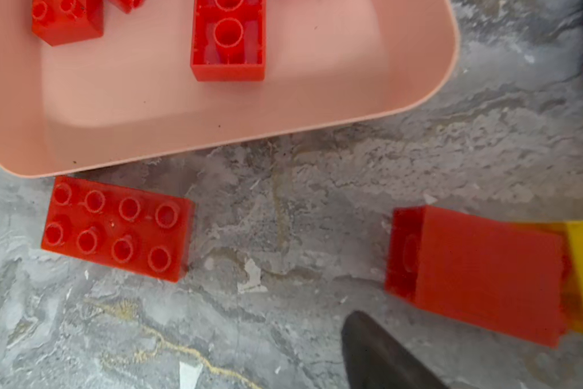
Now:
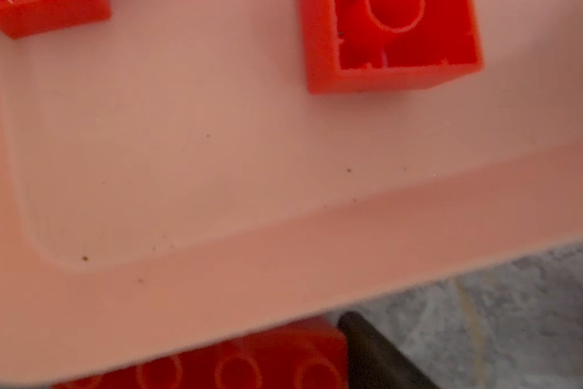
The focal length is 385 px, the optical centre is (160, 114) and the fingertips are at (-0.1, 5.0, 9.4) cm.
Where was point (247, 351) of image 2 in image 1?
[135, 196]
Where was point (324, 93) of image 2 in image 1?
[204, 80]
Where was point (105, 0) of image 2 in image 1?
[100, 27]
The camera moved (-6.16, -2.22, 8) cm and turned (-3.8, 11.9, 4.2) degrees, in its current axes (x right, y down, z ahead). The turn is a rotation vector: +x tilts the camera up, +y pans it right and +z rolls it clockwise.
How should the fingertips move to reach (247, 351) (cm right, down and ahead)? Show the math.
Same point in image 1: (135, 196)
Lens distortion: small
Corrected for the turn = (135, 196) rotated by (3.8, -11.9, -4.2) degrees = (59, 177)
Disparity in x = 59 - 247 = -188 px
Pixels from centre = 59 - 160 = -101 px
Depth = (focal length · move right - pixels from centre · move ahead) / disparity = (385 · (-6.16) - (-101) · 8) / (-188) = (-2371.6 - (-808)) / (-188) = -1563.6 / (-188) = 8.3 cm
Right of the camera ≈ 1.9 cm
Down from the camera ≈ 4.8 cm
Offset = (right, down, depth) - fingertips = (1.9, 4.8, 8.3) - (-0.1, 5.0, 9.4) = (2.0, -0.2, -1.1) cm
Between the fingers? yes
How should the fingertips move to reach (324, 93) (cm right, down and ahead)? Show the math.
Same point in image 1: (204, 80)
Lens distortion: small
Corrected for the turn = (204, 80) rotated by (3.8, -11.9, -4.2) degrees = (120, 54)
Disparity in x = 120 - 324 = -204 px
Pixels from centre = 120 - 160 = -40 px
Depth = (focal length · move right - pixels from centre · move ahead) / disparity = (385 · (-6.16) - (-40) · 8) / (-204) = (-2371.6 - (-320)) / (-204) = -2051.6 / (-204) = 10.1 cm
Right of the camera = (x - centre x) · depth / focal length = (324 - 160) · 10.1 / 385 = 4.3 cm
Down from the camera = (y - centre y) · depth / focal length = (93 - 114) · 10.1 / 385 = -0.6 cm
Offset = (right, down, depth) - fingertips = (4.3, -0.6, 10.1) - (-0.1, 5.0, 9.4) = (4.4, -5.6, 0.7) cm
Between the fingers? no
